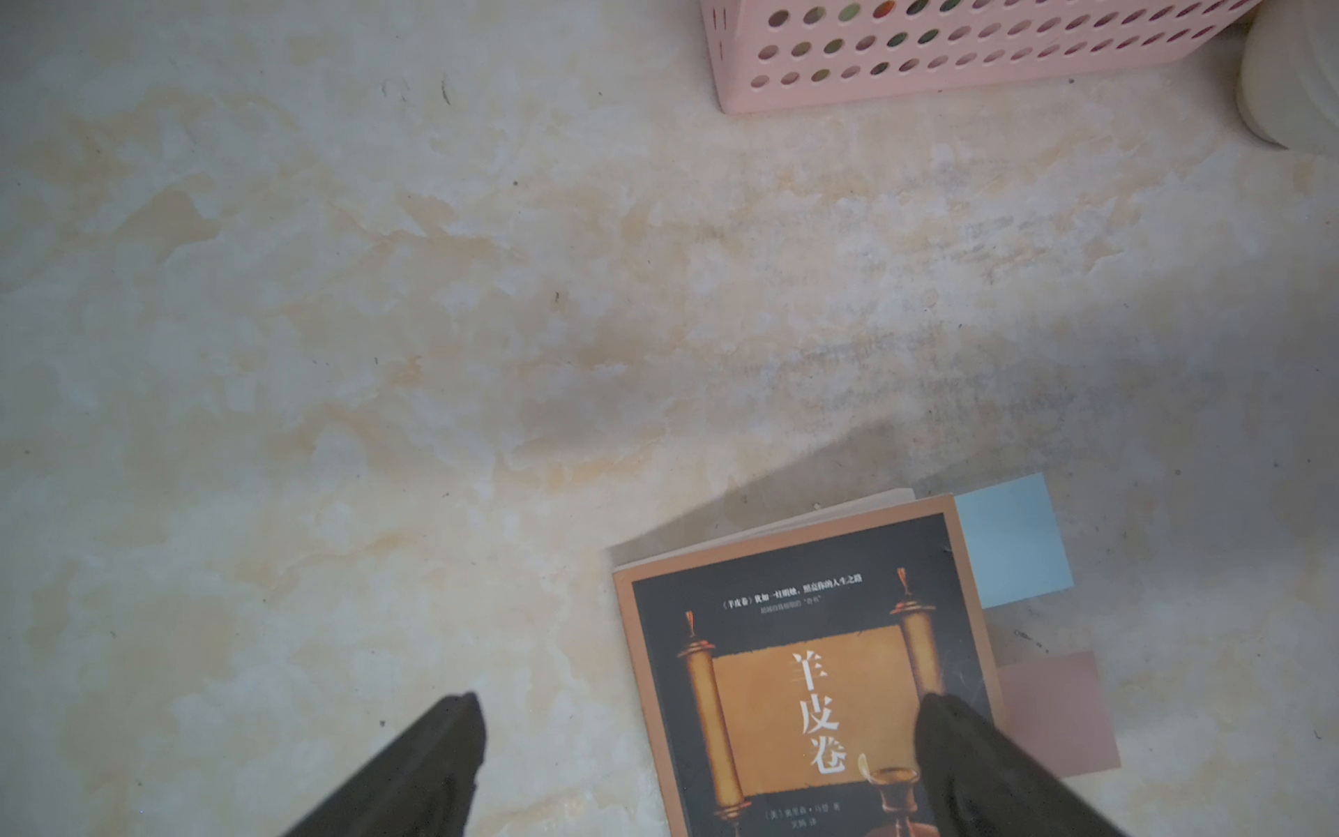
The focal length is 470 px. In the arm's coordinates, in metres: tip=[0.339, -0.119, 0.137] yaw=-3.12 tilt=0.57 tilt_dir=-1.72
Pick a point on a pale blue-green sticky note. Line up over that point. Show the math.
Pale blue-green sticky note: at (1020, 565)
Spot straight below the gripper: (654, 588)
Gap right in the picture ≈ 0.173 m
Gap up in the picture ≈ 0.003 m
Picture right, in the arm's axes = (cos(yaw), sin(yaw)) = (cos(-3.12), sin(-3.12)) = (-1.000, -0.022)
Picture up, in the arm's axes = (-sin(yaw), cos(yaw)) = (0.022, -1.000)
Move = gap right * picture right + gap up * picture up = 0.173 * (-1.000, -0.022) + 0.003 * (0.022, -1.000) = (-0.173, -0.007) m
New position = tip + move = (0.339, -0.119) + (-0.173, -0.007) = (0.166, -0.126) m
Distance to move = sqrt((-0.173)^2 + (-0.007)^2) = 0.173 m
Lined up already (within 0.02 m)? 0.173 >= 0.02, so no
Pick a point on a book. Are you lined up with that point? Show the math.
Book: at (797, 626)
Spot straight below the gripper: (654, 588)
Gap right in the picture ≈ 0.056 m
Gap up in the picture ≈ -0.012 m
Picture right, in the arm's axes = (cos(yaw), sin(yaw)) = (cos(-3.12), sin(-3.12)) = (-1.000, -0.022)
Picture up, in the arm's axes = (-sin(yaw), cos(yaw)) = (0.022, -1.000)
Move = gap right * picture right + gap up * picture up = 0.056 * (-1.000, -0.022) + (-0.012) * (0.022, -1.000) = (-0.056, 0.011) m
New position = tip + move = (0.339, -0.119) + (-0.056, 0.011) = (0.283, -0.108) m
Distance to move = sqrt((-0.056)^2 + 0.011^2) = 0.057 m
Lined up (within 0.02 m)? 0.057 >= 0.02, so no
